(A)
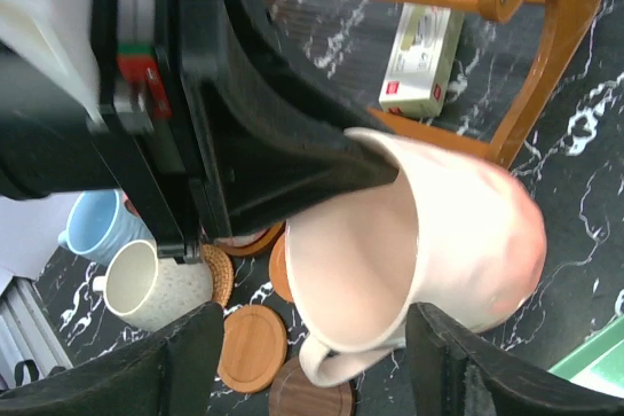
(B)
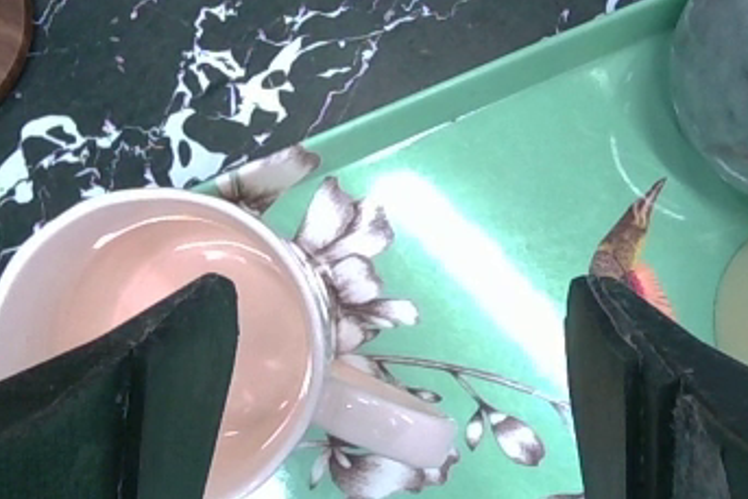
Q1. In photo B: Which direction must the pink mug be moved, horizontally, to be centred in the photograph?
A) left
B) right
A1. B

